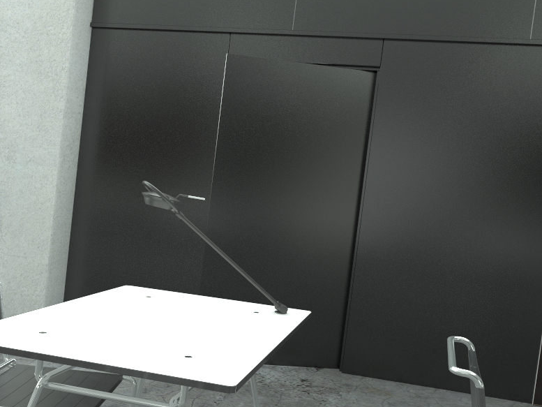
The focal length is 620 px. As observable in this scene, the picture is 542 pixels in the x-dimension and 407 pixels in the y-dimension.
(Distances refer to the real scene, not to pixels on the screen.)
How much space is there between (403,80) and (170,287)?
6.27ft

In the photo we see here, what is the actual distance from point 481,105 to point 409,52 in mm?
513

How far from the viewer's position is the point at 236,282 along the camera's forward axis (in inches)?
144

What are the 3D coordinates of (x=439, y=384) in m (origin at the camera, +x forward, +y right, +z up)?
(3.56, 0.98, -1.05)

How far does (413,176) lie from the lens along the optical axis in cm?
356

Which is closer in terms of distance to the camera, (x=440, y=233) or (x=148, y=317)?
(x=148, y=317)

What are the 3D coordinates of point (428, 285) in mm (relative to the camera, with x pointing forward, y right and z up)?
(3550, 910, -475)

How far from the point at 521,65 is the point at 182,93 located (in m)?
2.01

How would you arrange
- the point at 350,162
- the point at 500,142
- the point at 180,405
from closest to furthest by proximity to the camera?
1. the point at 180,405
2. the point at 500,142
3. the point at 350,162

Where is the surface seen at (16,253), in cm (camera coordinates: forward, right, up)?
(394, -162, -32)

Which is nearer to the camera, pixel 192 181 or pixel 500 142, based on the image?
pixel 500 142

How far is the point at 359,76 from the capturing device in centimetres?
369

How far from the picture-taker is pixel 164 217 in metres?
3.94

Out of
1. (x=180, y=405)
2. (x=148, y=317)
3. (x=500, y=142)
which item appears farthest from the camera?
(x=500, y=142)

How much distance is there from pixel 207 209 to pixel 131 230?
0.53 meters

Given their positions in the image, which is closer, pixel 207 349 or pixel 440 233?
pixel 207 349

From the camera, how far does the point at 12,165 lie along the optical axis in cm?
395

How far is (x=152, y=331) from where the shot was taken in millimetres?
1626

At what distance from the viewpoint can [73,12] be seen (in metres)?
3.88

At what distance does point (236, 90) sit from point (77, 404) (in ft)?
7.44

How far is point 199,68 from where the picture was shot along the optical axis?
3.90 m

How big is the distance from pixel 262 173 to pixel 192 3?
1.20m

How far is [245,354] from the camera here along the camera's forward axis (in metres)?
1.49
